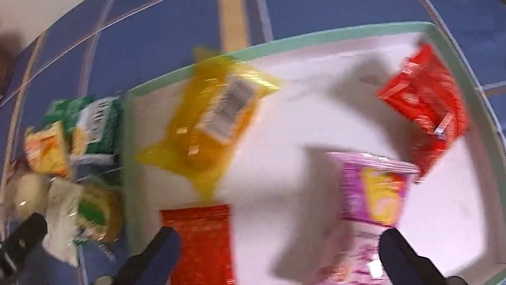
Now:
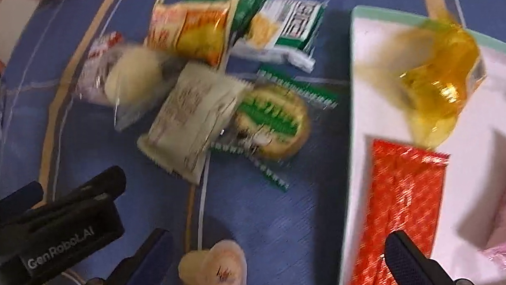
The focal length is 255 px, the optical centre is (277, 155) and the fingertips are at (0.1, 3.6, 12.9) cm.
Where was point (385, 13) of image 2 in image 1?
[156, 82]
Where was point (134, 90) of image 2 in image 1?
[31, 206]
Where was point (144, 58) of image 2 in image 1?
[30, 181]
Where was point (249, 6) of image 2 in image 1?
[74, 119]
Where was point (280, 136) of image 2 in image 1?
[98, 227]
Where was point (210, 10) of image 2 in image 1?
[49, 136]
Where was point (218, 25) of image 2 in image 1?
[55, 147]
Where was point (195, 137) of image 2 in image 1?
[62, 237]
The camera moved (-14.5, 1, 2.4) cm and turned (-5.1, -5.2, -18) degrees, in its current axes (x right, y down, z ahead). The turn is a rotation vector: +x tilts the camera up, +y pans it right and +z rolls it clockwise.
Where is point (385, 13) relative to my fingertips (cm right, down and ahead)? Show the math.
In image 1: (156, 82)
Lens distortion: too large to triangulate
Estimated depth ≈ 16.5 cm
Right of the camera ≈ 8.6 cm
Down from the camera ≈ -11.2 cm
From the fingertips = (right, down, depth) - fingertips = (8.6, -11.2, 16.5) - (0.1, 3.6, 12.9) = (8.5, -14.8, 3.6) cm
If I closed now, would that point be between the fingertips? no
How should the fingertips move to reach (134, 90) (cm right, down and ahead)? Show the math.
In image 1: (31, 206)
Lens distortion: too large to triangulate
Estimated depth ≈ 16.9 cm
Right of the camera ≈ -11.0 cm
Down from the camera ≈ -5.0 cm
From the fingertips = (right, down, depth) - fingertips = (-11.0, -5.0, 16.9) - (0.1, 3.6, 12.9) = (-11.1, -8.6, 4.0) cm
If I closed now, would that point be between the fingertips? no
